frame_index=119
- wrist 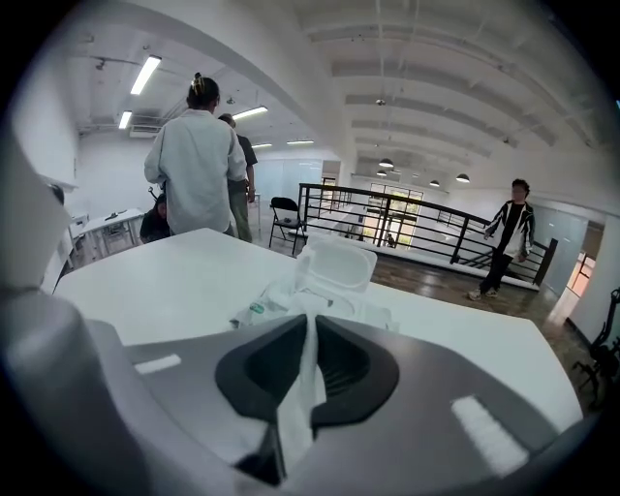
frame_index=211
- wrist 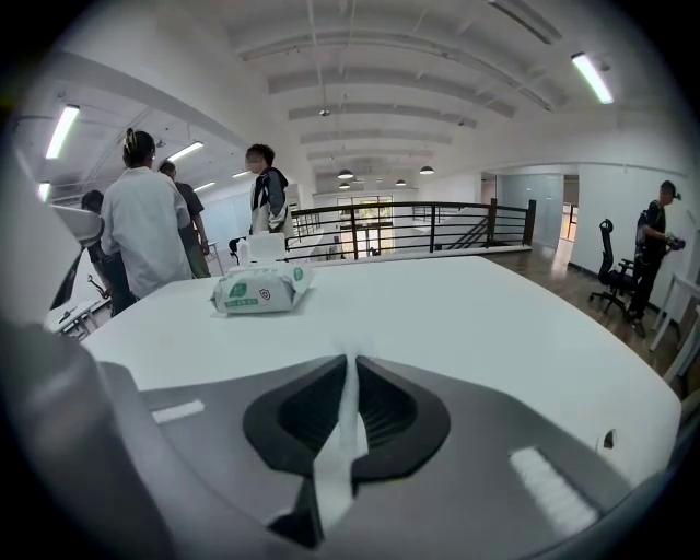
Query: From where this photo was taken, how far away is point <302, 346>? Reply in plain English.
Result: The scene depth at point <302, 346> is 18.3 centimetres.
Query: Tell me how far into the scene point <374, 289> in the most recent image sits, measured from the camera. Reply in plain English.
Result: From the lens, point <374, 289> in the most recent image is about 31.2 centimetres away.
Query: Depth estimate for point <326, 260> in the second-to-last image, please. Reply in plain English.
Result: The depth of point <326, 260> in the second-to-last image is 15.9 centimetres.
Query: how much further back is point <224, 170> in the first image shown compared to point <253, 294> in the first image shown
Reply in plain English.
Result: Behind point <253, 294> in the first image shown, at a greater camera distance, sits point <224, 170> in the first image shown, by 36.2 centimetres.
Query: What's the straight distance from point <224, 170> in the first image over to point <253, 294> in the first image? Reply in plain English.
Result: In the real scene, point <224, 170> in the first image and point <253, 294> in the first image are separated by 66.3 centimetres, point to point.
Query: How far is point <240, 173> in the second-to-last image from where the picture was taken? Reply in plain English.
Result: The z-distance from the camera to point <240, 173> in the second-to-last image is 70.8 centimetres.
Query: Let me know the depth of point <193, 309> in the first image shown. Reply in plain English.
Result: From where the picture was taken, point <193, 309> in the first image shown is about 18.2 centimetres away.
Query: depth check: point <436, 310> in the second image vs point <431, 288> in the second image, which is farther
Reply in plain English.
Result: Between point <431, 288> in the second image and point <436, 310> in the second image, the one that lies farther from the camera is point <431, 288> in the second image.
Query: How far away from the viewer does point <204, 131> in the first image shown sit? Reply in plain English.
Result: The camera is separated from point <204, 131> in the first image shown by 46.7 centimetres.
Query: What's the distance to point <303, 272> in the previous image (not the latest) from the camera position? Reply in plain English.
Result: The scene depth at point <303, 272> in the previous image (not the latest) is 15.5 centimetres.
